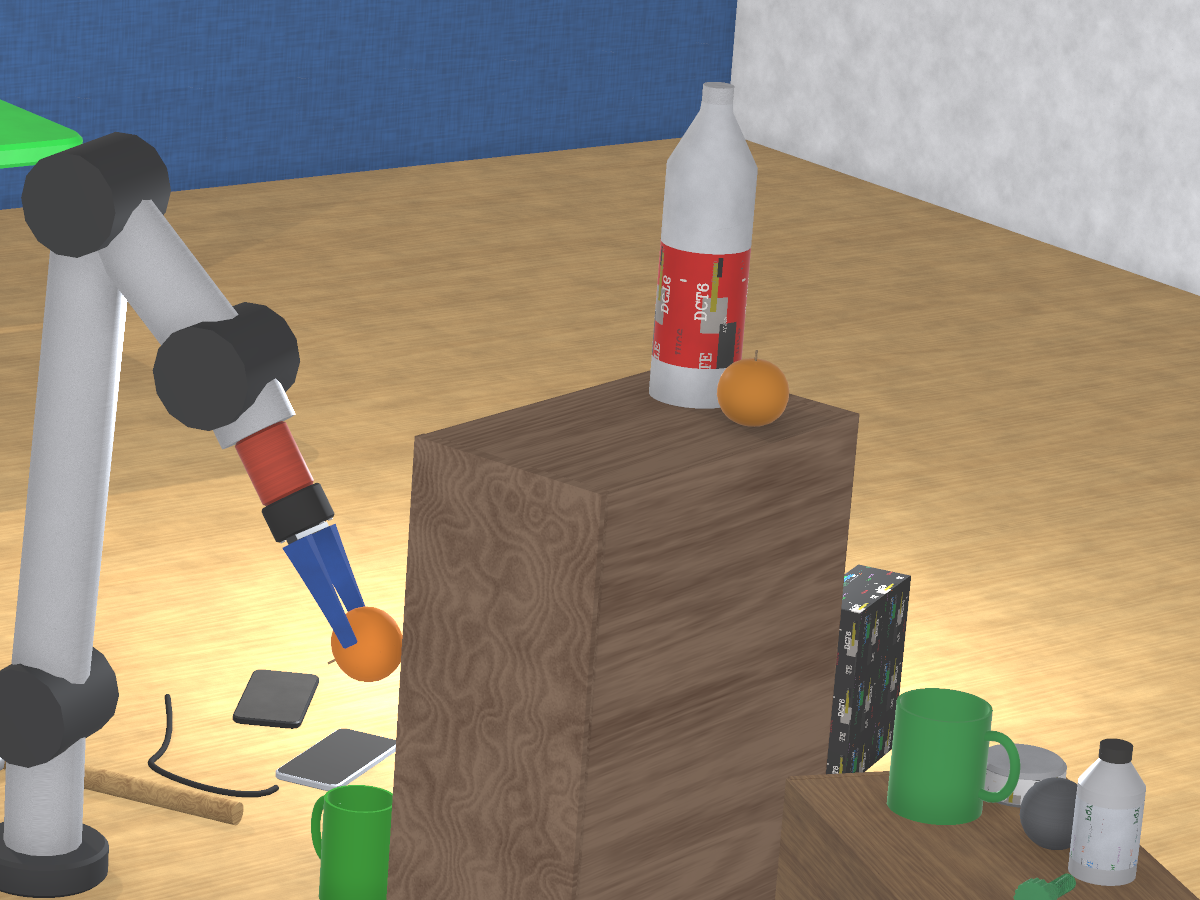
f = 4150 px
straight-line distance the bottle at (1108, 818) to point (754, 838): 0.5 metres
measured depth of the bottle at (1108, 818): 3.7 metres
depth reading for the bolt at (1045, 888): 3.6 metres
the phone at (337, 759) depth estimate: 4.5 metres
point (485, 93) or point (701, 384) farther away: point (485, 93)
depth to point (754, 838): 4.1 metres
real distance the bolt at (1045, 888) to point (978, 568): 1.7 metres
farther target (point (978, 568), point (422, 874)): point (978, 568)
